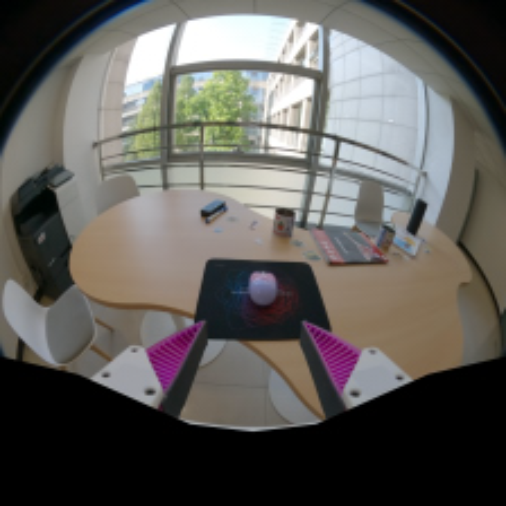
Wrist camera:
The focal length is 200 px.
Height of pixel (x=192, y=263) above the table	0.0 centimeters.
